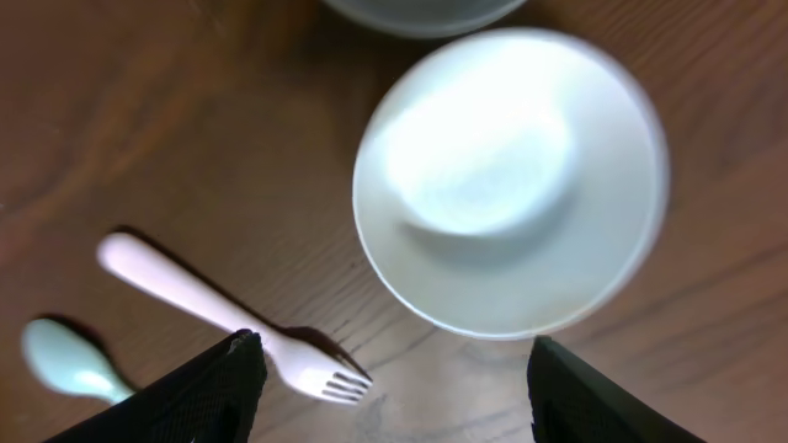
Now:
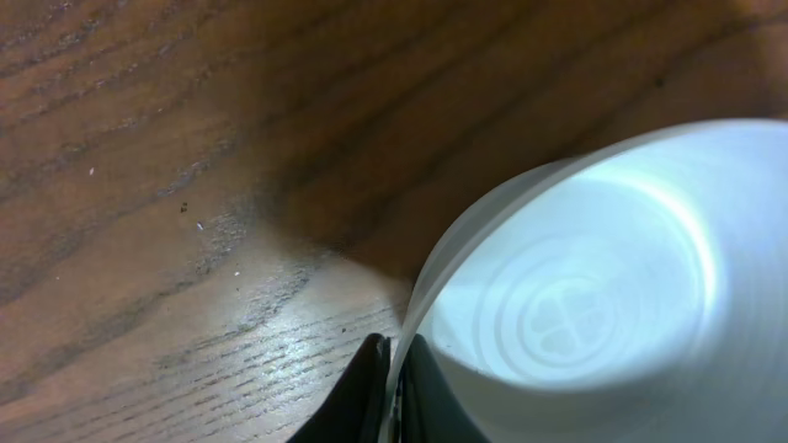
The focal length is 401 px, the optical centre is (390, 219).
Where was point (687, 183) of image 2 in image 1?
out of view
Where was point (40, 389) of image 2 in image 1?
[133, 142]
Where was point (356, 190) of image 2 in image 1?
out of view
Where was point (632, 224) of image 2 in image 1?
out of view
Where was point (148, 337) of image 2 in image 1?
[182, 88]
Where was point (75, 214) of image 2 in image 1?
[125, 18]
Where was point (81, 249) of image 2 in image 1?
[133, 39]
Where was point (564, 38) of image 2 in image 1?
out of view
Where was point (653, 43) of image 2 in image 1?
out of view
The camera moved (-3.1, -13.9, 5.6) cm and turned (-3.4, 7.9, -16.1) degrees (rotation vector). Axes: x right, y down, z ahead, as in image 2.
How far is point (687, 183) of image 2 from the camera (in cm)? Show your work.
Same point in image 1: out of view, so can't triangulate
Depth by eye ~ 11.0 cm
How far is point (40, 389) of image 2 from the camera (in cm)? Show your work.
Same point in image 1: (133, 142)
Lens distortion: small
Corrected for the turn = (133, 142) rotated by (3.4, -7.9, 16.1) degrees = (82, 22)
Shift in y = 22 - 389 = -367 px
Pixels from centre = 22 - 219 = -197 px
Depth = (focal length * move down - pixels from centre * move ahead) / shift = (401 * (-13.9) - (-197) * 5.6) / (-367) = (-5573.9 - (-1103.2)) / (-367) = -4470.7 / (-367) = 12.2 cm
